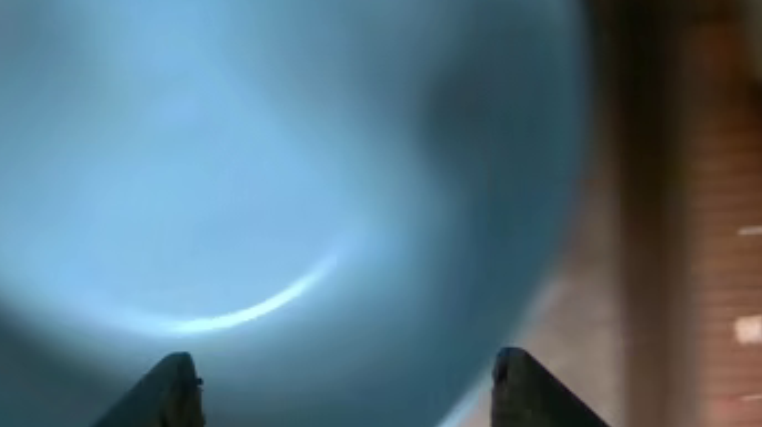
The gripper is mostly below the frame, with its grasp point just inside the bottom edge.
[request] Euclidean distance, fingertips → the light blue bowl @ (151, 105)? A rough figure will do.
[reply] My estimate: 13 centimeters.
